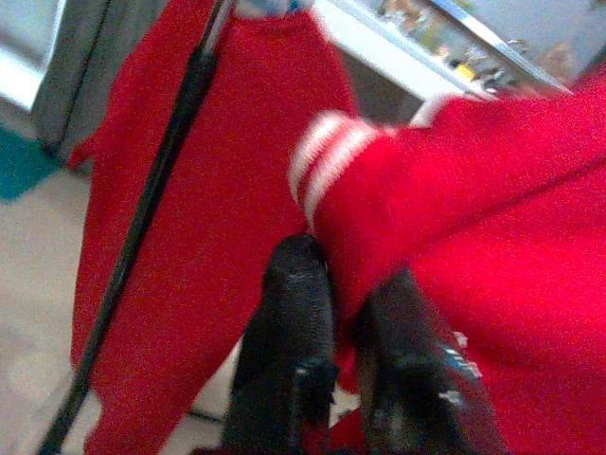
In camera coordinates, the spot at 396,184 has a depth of 3 inches.
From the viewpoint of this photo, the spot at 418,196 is 3 inches away.
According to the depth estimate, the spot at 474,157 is 3 inches from the camera.
